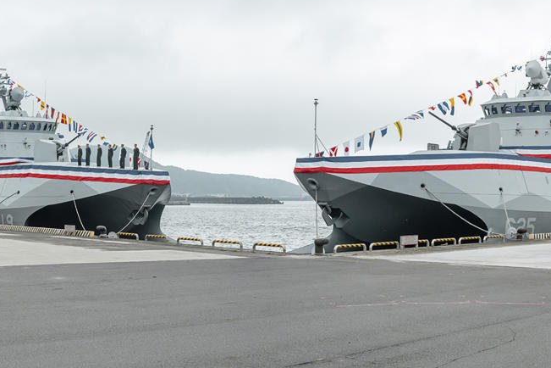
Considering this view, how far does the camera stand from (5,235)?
98.8ft

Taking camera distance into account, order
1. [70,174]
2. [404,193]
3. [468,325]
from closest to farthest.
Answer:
1. [468,325]
2. [404,193]
3. [70,174]

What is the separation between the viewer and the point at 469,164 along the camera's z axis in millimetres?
29566

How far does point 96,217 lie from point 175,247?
46.2 feet

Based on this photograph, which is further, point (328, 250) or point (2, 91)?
point (2, 91)

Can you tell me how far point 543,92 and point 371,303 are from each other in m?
29.7

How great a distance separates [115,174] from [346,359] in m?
31.3

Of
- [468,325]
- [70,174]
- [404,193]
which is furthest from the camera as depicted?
[70,174]

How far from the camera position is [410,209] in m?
29.7

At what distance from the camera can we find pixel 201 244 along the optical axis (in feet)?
91.6

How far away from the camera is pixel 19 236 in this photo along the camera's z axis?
2979 centimetres

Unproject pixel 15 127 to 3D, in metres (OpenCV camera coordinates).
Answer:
(-17.01, -3.68, 47.23)

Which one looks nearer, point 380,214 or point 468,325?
point 468,325

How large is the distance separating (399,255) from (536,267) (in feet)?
16.2

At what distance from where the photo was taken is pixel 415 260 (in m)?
20.5

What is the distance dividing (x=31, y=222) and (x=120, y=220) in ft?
15.5

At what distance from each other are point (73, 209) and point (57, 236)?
685 centimetres

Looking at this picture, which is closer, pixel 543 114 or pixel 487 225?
pixel 487 225

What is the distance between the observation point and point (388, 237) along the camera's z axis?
30.6 metres

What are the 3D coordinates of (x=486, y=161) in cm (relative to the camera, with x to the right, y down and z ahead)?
(865, -92, 2990)

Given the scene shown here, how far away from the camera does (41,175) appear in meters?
37.3

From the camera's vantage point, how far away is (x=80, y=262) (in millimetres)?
18228

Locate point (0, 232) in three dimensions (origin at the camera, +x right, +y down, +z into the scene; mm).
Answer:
(-12371, 2190, 32467)
